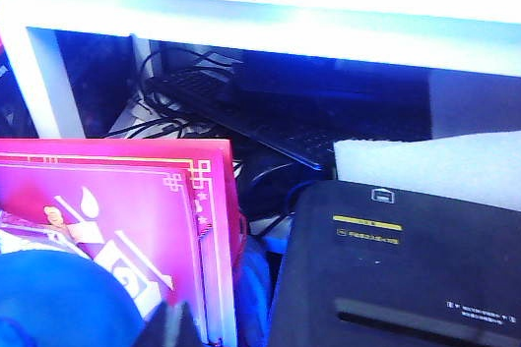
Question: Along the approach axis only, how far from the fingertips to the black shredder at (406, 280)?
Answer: 218 mm

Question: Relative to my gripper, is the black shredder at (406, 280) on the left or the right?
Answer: right

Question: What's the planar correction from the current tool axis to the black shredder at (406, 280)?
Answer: 178 mm to the right / 247 mm down

